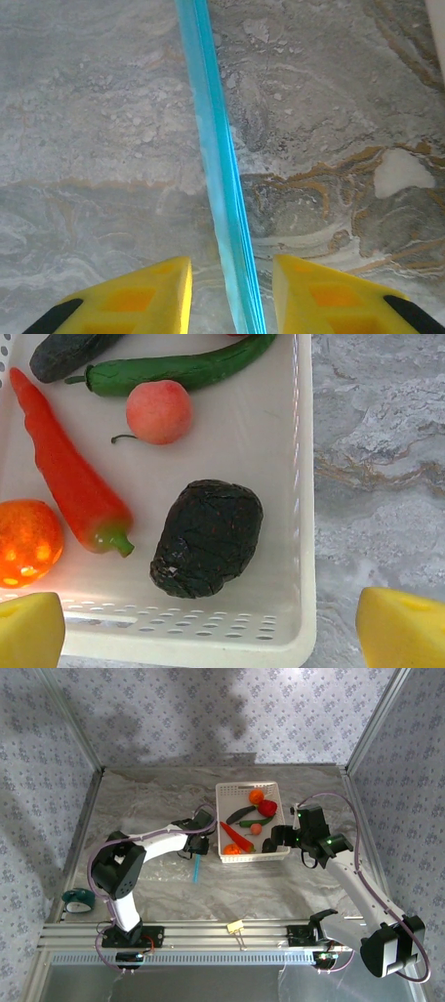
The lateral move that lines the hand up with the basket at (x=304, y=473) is 5 centimetres right.
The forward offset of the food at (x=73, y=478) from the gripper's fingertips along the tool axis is 17 centimetres.
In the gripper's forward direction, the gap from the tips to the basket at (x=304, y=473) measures 9 centimetres.
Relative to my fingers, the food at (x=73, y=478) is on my left.
